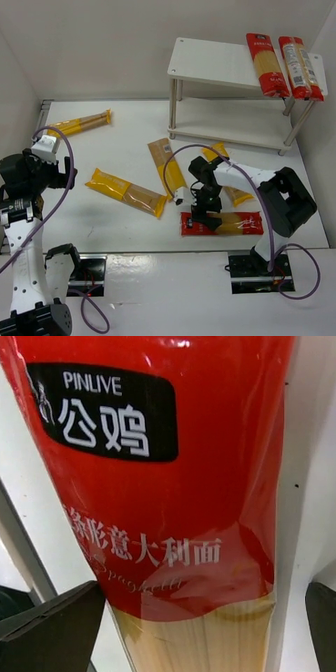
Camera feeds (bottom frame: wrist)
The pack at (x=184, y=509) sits 6 cm from the gripper's fingertips.
